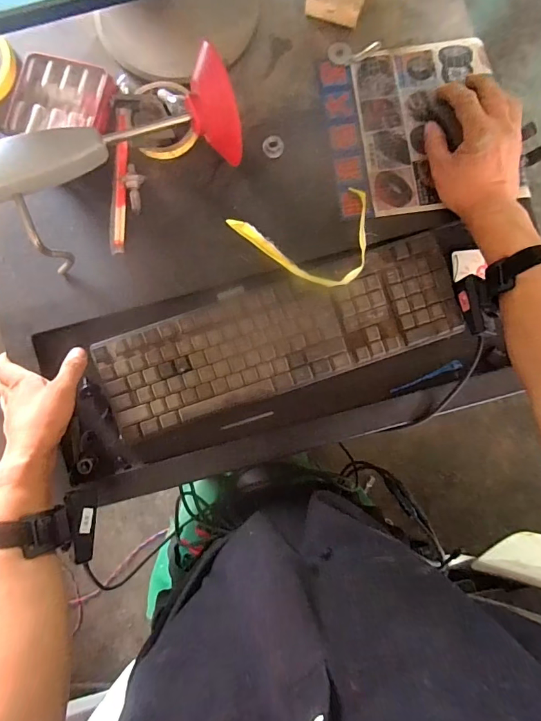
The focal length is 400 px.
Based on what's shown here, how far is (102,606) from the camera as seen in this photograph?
1.388 m

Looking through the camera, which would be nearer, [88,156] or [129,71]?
[88,156]

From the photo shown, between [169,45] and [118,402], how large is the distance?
1.432 feet

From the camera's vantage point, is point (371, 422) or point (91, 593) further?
point (91, 593)

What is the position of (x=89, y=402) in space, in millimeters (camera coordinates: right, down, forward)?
(-220, 49, 478)

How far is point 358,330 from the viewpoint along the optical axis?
0.462 m

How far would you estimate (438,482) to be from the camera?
1431 mm

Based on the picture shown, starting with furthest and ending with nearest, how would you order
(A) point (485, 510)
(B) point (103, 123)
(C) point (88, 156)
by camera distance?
(A) point (485, 510)
(B) point (103, 123)
(C) point (88, 156)

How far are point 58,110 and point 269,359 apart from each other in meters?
0.384

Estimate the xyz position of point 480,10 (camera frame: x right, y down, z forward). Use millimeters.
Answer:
(864, -1446, 1598)

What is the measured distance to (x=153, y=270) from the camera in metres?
0.466

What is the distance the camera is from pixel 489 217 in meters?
0.410

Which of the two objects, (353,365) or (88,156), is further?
(353,365)

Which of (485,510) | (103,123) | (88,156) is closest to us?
(88,156)

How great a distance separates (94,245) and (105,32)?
0.270 meters

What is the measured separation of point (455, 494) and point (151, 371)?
131.7cm

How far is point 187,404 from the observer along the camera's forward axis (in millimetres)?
460

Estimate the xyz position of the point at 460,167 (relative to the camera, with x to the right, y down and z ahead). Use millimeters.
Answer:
(203, -207, 420)

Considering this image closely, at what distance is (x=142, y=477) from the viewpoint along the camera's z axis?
0.483m

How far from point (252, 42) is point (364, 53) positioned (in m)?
0.137

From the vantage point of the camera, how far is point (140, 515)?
142.1 centimetres

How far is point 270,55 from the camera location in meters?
0.473

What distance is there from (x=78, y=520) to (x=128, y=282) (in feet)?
0.867
